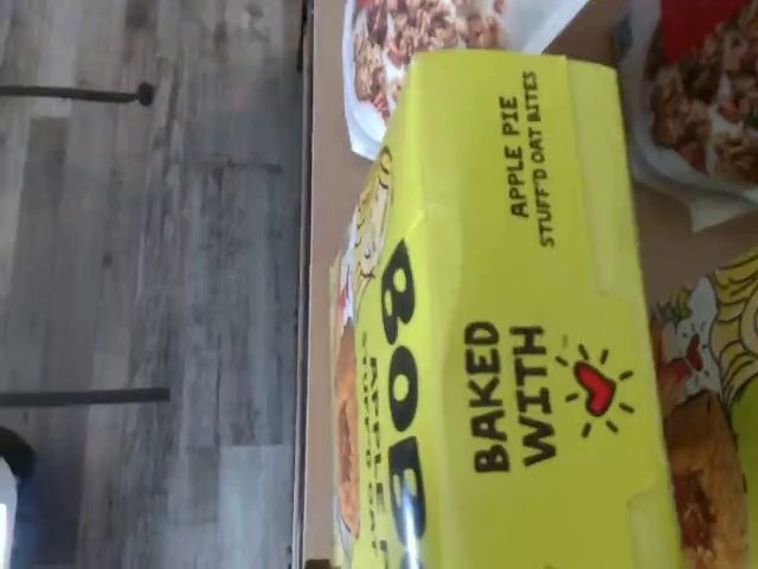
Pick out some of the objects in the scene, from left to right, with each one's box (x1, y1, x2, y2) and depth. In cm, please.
yellow snack box: [329, 51, 682, 569], 13.5 cm
granola bag: [342, 0, 586, 160], 26.5 cm
granola bag: [615, 0, 758, 229], 28.9 cm
granola bag: [650, 249, 758, 569], 24.0 cm

